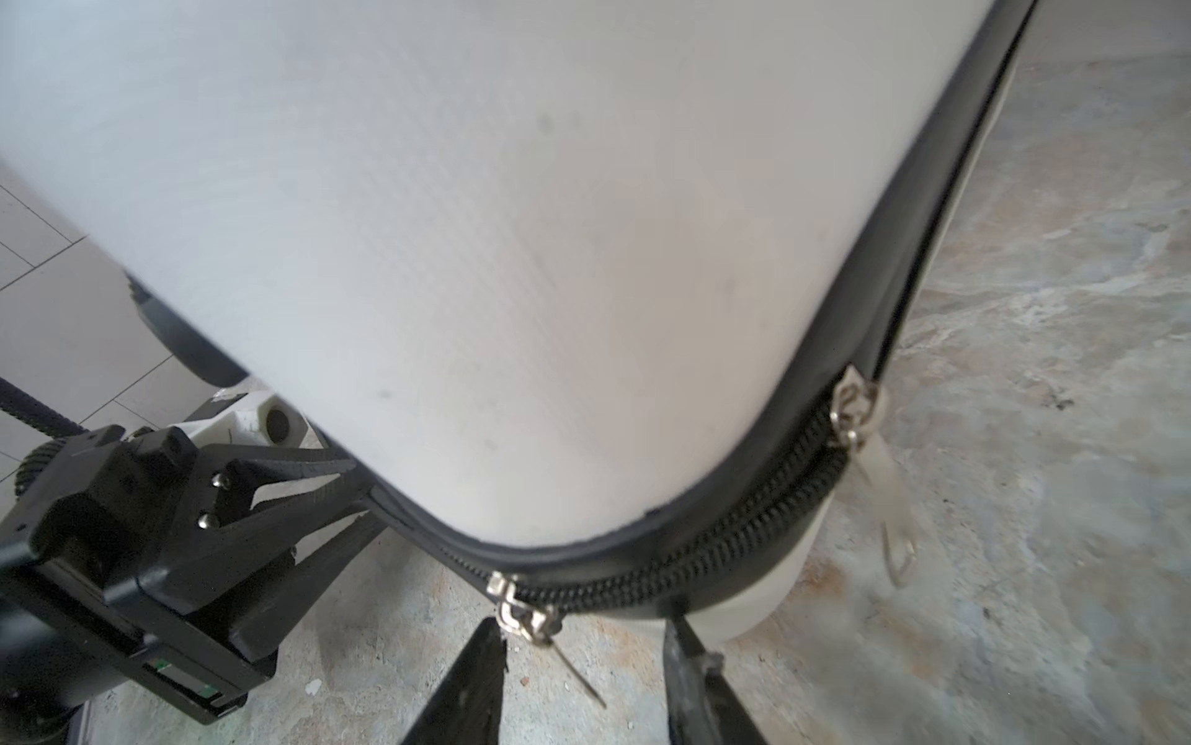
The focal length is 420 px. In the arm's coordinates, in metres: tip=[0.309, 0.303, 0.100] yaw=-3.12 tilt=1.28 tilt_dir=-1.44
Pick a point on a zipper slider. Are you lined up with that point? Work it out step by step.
Zipper slider: at (515, 611)
Where the gripper would land if lowered vertically: (568, 640)
Offset right in the picture ≈ -0.003 m
Offset up in the picture ≈ -0.001 m
Picture right, in the arm's axes = (cos(yaw), sin(yaw)) = (cos(-3.12), sin(-3.12)) = (-1.000, -0.022)
Picture up, in the arm's axes = (-sin(yaw), cos(yaw)) = (0.022, -1.000)
Move = offset right · picture right + offset up · picture up = -0.003 · (-1.000, -0.022) + (-0.001) · (0.022, -1.000) = (0.003, 0.001) m
Goal = tip + move = (0.309, 0.303) + (0.003, 0.001) = (0.312, 0.304) m
Distance to move = √(0.003² + 0.001²) = 0.003 m
Lined up (within 0.02 m)? 0.003 < 0.02, so yes
